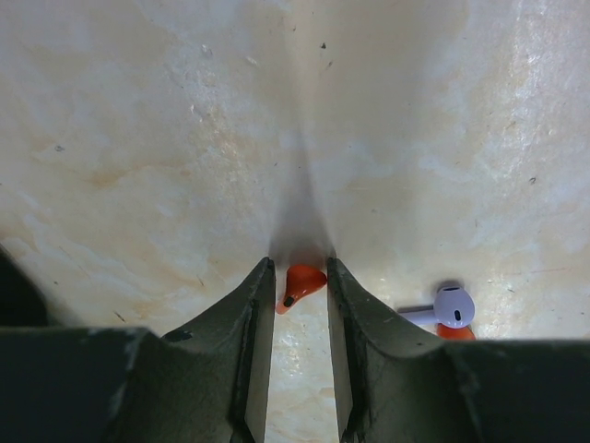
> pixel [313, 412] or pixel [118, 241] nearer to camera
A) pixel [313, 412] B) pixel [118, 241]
B) pixel [118, 241]
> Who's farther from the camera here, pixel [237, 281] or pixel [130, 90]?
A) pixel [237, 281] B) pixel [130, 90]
A) pixel [237, 281]
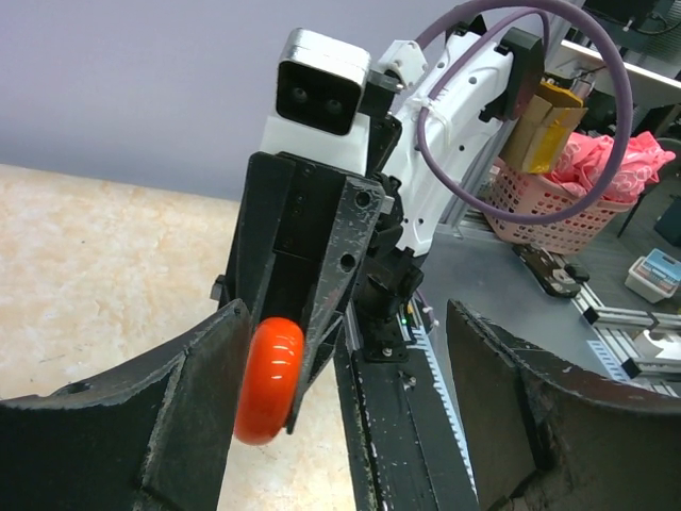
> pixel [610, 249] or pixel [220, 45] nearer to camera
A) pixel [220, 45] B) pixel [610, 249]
A) pixel [220, 45]
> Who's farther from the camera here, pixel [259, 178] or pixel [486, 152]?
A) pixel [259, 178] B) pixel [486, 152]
B) pixel [486, 152]
